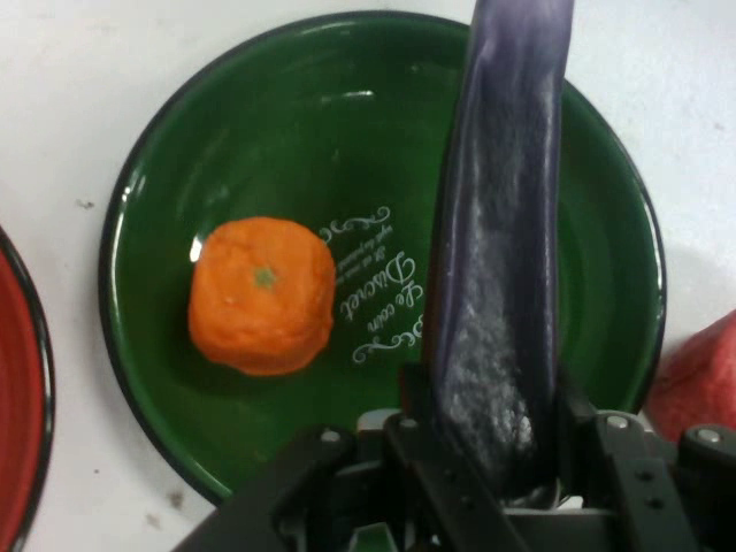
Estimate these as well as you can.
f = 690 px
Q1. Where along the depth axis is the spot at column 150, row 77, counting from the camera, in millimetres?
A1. 317

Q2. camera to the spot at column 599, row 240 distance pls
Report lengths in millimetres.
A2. 299

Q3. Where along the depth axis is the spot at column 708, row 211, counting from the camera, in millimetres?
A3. 323

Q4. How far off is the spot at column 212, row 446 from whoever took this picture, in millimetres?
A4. 271

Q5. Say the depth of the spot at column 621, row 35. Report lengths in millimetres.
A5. 339

